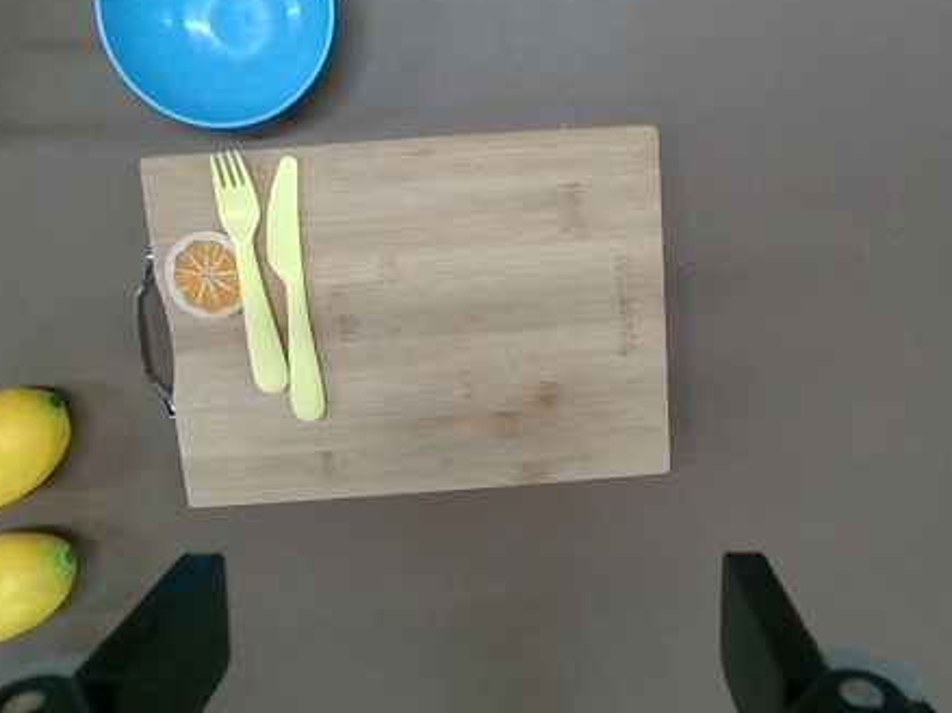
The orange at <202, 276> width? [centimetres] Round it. 5 centimetres
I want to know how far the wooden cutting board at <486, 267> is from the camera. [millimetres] 544 millimetres
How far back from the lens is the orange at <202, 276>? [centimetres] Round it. 54 centimetres
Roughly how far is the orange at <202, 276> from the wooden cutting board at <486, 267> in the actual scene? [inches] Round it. 7 inches
